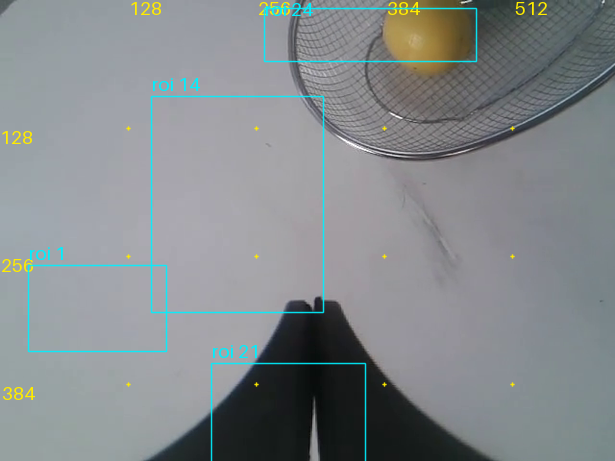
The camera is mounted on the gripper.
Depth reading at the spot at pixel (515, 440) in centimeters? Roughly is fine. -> It's 32 cm away.
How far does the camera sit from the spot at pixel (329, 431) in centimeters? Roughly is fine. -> 7 cm, roughly.
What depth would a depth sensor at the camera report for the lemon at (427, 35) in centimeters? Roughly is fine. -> It's about 34 cm away.
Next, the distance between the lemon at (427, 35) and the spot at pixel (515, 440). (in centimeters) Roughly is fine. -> Estimated: 28 cm.
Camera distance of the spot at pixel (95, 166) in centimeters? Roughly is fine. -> Depth: 46 cm.
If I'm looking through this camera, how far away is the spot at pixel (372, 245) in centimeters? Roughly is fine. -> It's 37 cm away.
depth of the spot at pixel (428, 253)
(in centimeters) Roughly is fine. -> About 36 cm from the camera.
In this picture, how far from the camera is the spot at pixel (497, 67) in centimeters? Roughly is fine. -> 38 cm.
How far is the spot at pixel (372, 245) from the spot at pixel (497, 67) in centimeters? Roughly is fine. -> It's about 17 cm.
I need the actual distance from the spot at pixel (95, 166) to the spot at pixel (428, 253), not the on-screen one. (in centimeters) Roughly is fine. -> Roughly 32 cm in a straight line.
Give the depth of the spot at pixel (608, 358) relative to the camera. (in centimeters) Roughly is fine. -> Looks like 31 cm.
